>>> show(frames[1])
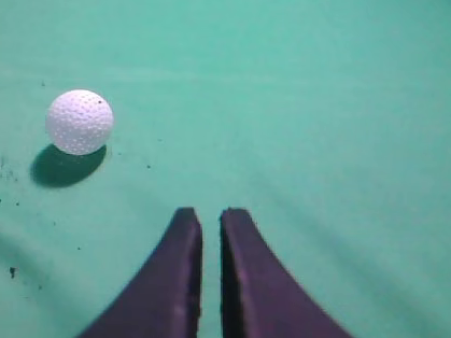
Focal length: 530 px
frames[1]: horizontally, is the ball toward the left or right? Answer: left
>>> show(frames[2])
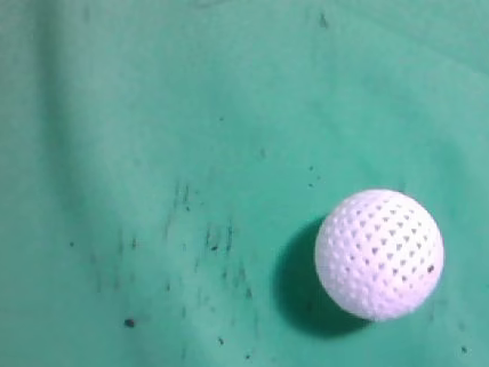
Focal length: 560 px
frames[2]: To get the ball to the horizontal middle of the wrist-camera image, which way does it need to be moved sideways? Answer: left
